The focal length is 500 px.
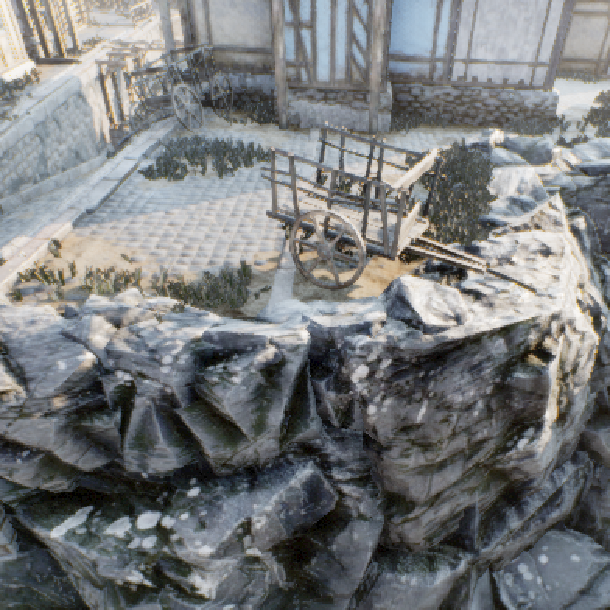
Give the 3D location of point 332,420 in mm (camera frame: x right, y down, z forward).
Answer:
(389, 1616, 6634)

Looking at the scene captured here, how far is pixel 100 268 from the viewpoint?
829 centimetres

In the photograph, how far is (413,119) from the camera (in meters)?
16.2

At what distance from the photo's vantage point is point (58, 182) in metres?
18.2

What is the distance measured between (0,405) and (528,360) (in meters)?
6.56

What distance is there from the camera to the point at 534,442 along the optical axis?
723 cm

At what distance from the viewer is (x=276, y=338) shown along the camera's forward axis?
628 centimetres

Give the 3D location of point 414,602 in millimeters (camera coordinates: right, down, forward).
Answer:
(1872, 5091, 7677)

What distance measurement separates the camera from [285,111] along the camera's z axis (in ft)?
50.2

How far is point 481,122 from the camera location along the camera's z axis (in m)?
16.2

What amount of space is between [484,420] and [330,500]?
249 centimetres

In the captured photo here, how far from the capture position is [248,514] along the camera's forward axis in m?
6.42

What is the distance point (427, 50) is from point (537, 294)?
453 inches

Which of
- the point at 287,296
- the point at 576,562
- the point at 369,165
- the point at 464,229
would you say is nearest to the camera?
the point at 287,296

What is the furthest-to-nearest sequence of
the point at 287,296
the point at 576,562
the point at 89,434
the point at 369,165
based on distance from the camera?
the point at 576,562
the point at 369,165
the point at 287,296
the point at 89,434

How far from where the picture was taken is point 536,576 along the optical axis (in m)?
9.51

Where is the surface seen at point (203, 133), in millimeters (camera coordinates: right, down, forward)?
(-2761, -4643, 15248)

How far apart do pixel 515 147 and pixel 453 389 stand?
8.68m

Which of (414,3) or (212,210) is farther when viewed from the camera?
(414,3)

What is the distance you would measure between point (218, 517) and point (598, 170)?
455 inches

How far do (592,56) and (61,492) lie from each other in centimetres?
2741

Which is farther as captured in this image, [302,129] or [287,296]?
[302,129]

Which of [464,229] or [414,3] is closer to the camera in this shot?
[464,229]
